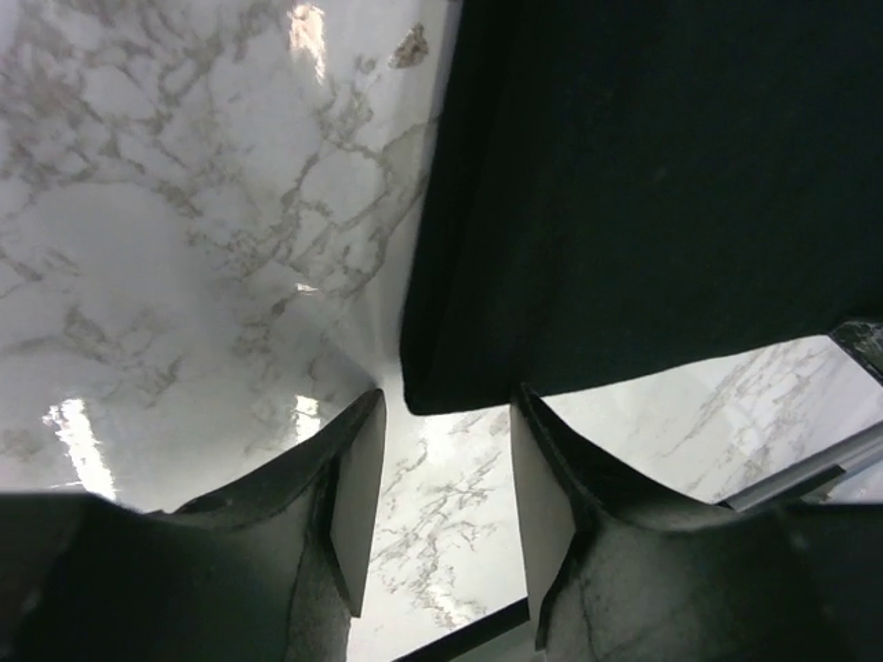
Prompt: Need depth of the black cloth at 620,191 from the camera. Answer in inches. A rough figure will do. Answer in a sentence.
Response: The range from the camera to the black cloth at 620,191 is 5 inches.

